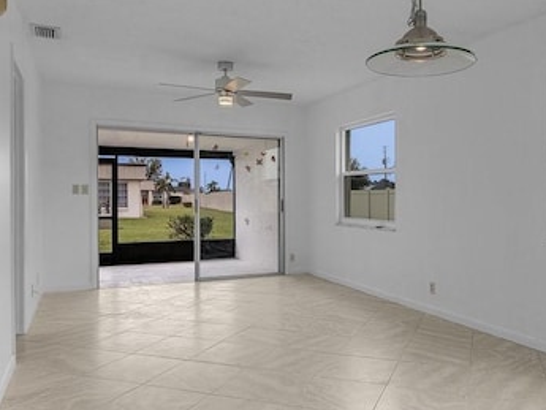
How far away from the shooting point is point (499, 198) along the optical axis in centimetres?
406

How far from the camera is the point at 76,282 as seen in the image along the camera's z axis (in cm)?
657

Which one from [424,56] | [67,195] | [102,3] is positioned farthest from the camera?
[67,195]

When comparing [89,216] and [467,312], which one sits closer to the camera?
[467,312]

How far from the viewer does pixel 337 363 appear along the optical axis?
351cm

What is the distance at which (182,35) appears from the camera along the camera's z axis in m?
4.53

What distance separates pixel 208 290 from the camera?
6.51 metres

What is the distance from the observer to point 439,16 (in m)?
3.83

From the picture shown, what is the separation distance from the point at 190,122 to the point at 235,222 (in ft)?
5.88

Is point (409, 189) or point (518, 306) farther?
point (409, 189)

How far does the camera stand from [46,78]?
632cm

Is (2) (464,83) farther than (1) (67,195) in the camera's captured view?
No

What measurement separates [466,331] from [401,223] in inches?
59.8

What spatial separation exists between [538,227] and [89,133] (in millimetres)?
5384

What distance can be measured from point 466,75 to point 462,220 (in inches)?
52.7

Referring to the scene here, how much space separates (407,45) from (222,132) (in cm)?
534

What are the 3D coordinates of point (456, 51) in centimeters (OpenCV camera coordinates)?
(79, -66, 208)

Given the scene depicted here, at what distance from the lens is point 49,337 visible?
4380 millimetres

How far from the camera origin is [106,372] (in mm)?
3467

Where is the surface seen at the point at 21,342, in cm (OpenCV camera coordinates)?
(-199, 110, 425)

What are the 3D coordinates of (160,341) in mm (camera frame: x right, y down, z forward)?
(-894, 1105, 4183)

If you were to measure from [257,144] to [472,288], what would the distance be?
429 cm

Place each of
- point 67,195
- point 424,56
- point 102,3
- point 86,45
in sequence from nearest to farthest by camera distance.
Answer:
1. point 424,56
2. point 102,3
3. point 86,45
4. point 67,195
